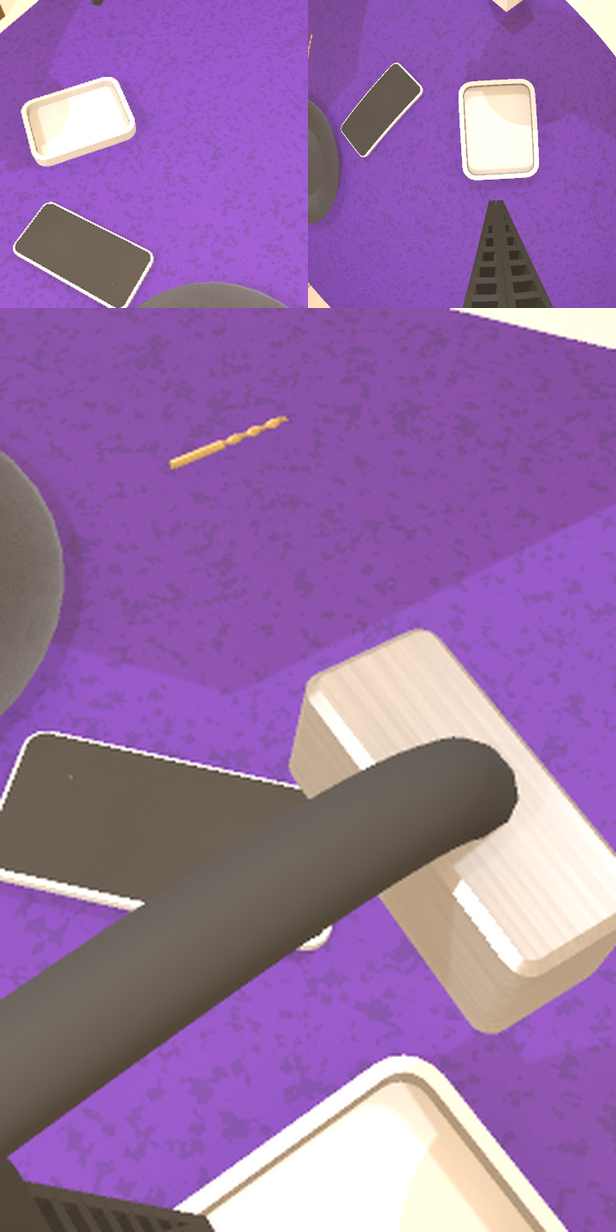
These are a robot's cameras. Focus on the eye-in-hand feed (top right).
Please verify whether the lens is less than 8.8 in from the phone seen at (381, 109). No
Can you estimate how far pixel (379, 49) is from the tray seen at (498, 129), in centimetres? That's roughly 23.7 cm.
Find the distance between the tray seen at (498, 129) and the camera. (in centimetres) 31.5 cm.
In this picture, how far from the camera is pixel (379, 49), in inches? Its depth is about 13.2 in.
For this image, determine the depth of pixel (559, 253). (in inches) Close to 12.5 in.
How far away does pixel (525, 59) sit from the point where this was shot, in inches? Depth: 12.0 in.
